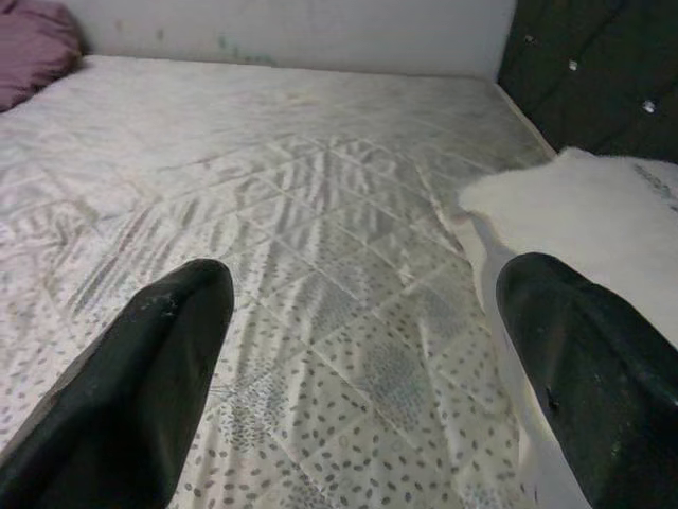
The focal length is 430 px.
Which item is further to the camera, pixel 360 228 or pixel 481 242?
pixel 360 228

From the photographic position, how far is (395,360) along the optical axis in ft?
1.581

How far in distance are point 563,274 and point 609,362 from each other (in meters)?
0.025

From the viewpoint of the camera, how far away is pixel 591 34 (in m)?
0.800

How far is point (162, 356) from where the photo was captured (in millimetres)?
65

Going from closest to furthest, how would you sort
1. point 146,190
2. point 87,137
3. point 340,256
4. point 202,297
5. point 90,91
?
point 202,297
point 340,256
point 146,190
point 87,137
point 90,91

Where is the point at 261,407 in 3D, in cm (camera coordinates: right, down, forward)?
(-7.9, 14.9, 42.3)

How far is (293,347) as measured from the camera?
482mm

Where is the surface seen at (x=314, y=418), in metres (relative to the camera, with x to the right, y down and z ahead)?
(-0.027, 0.157, 0.417)

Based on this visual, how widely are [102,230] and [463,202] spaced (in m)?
0.524

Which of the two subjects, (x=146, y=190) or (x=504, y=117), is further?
(x=504, y=117)

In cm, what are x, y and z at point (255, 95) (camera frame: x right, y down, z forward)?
(-21.3, -39.6, 106.3)

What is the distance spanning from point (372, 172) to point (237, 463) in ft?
1.851

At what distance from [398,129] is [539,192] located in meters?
0.488

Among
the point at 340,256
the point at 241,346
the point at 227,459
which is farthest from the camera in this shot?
the point at 340,256

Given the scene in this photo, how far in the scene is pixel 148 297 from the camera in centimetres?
7.4

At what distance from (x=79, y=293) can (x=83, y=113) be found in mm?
591

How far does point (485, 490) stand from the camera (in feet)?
1.253

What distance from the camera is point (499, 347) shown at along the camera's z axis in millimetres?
460

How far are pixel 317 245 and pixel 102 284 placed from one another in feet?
0.933

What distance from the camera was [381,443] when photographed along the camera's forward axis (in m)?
0.405

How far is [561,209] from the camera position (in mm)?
478

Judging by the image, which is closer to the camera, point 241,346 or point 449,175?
point 241,346
